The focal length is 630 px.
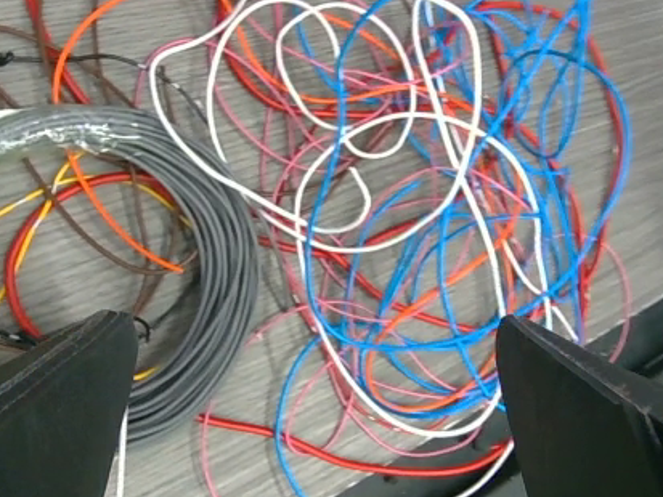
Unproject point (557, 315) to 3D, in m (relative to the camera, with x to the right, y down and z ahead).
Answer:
(0.120, 0.035, 0.335)

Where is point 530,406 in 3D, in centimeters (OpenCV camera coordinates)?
(4.0, 3.2, 12.6)

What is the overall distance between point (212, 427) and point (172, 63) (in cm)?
13.9

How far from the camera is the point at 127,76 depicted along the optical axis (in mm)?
227

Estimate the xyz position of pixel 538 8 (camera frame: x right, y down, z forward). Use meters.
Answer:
(0.110, -0.127, 0.334)

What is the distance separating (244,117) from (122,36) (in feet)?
0.175

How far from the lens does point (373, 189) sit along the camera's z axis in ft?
0.919

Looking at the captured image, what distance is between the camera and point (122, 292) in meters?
0.225

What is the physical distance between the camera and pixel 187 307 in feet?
0.773

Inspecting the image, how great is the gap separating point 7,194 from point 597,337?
309 mm

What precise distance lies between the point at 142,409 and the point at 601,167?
0.925ft

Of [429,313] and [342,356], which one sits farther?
[429,313]

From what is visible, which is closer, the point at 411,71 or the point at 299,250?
the point at 299,250

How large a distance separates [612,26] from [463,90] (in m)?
0.130

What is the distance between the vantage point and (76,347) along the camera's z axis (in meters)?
0.116

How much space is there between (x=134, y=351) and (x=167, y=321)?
82 mm

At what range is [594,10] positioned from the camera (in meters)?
0.360

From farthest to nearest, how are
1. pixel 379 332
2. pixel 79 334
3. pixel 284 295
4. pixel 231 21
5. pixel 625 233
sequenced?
pixel 625 233 > pixel 379 332 > pixel 284 295 > pixel 231 21 > pixel 79 334

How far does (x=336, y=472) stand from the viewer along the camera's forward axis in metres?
0.267

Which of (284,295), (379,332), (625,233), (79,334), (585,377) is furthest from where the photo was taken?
(625,233)

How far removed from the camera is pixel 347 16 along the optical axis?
0.900 ft

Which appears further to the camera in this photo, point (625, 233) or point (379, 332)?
point (625, 233)

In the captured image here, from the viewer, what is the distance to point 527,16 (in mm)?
331
